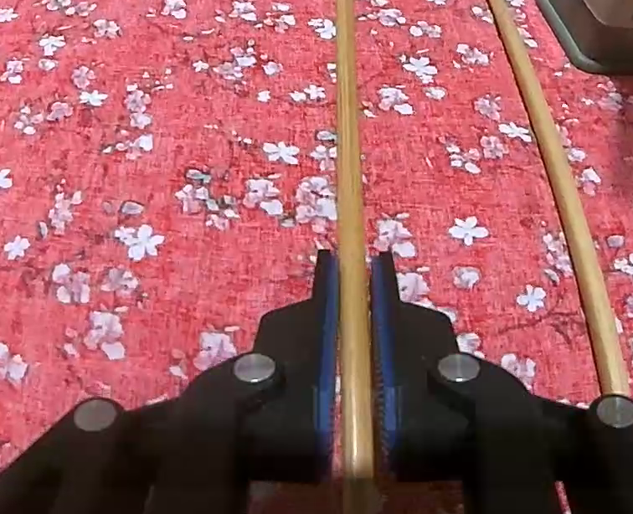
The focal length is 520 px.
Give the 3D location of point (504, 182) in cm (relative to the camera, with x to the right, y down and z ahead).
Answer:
(5.9, -2.2, 15.2)

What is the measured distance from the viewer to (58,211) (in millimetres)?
139

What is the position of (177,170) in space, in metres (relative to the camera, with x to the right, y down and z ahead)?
(-0.042, -0.025, 0.148)

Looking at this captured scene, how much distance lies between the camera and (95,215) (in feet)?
0.46

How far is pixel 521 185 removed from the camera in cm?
15.2

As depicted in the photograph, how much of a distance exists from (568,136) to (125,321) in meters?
0.15

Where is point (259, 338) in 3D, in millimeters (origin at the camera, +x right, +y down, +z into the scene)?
(-11, 15, 94)

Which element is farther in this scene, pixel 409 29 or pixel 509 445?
pixel 409 29

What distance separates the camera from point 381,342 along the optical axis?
0.09m

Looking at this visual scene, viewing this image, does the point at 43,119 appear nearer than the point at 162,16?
Yes

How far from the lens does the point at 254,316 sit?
0.425 feet

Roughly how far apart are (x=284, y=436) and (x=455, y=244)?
0.09 metres

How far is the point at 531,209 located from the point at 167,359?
0.368 ft

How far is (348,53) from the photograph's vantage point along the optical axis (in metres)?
0.17

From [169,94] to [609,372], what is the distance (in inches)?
6.28

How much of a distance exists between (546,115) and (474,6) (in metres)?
0.07

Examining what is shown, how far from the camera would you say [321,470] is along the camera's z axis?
0.07 metres

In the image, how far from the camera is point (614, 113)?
168 mm

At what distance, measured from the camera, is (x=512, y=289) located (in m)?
0.14

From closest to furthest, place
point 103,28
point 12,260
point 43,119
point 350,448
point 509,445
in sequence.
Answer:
point 509,445
point 350,448
point 12,260
point 43,119
point 103,28

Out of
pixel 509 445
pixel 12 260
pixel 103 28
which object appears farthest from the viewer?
pixel 103 28
